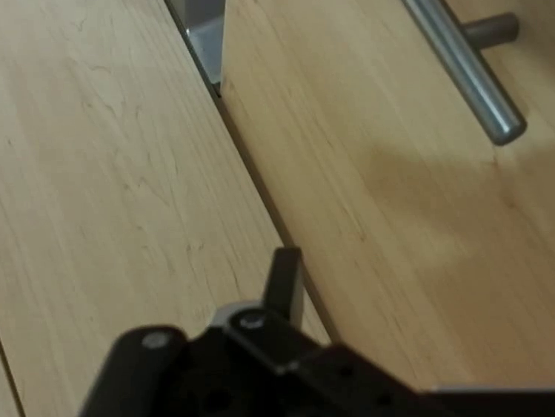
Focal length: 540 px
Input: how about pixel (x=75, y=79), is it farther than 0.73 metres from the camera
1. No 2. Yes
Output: 1. No
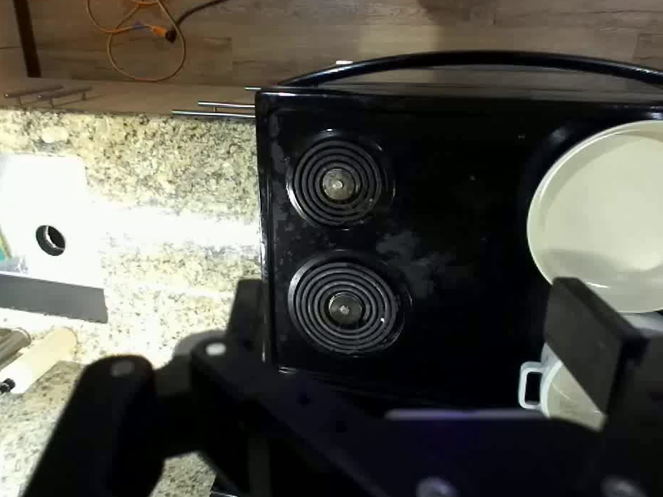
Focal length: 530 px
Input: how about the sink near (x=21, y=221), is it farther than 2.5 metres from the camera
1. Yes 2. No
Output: 2. No
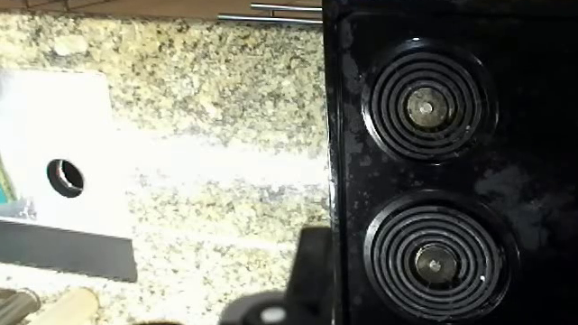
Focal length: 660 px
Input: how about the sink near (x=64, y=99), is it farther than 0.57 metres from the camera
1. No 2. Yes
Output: 2. Yes
